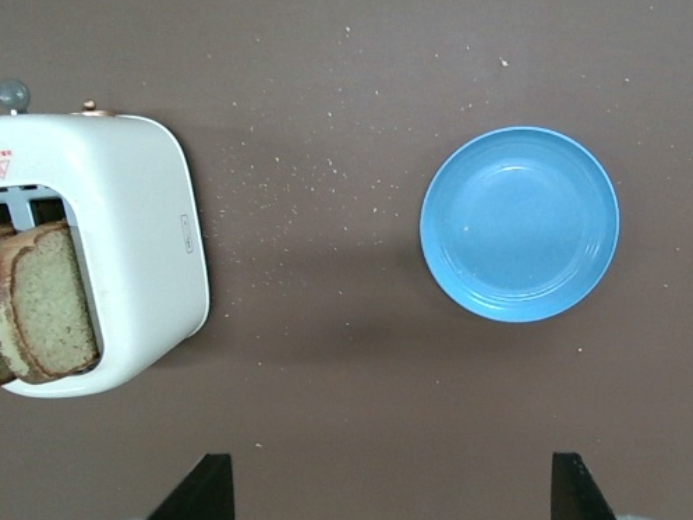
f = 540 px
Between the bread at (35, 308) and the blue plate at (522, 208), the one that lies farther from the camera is the blue plate.
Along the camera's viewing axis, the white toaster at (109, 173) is 41.2 cm out.
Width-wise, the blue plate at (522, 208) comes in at 19.8 cm.
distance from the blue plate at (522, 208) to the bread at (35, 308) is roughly 41.7 cm
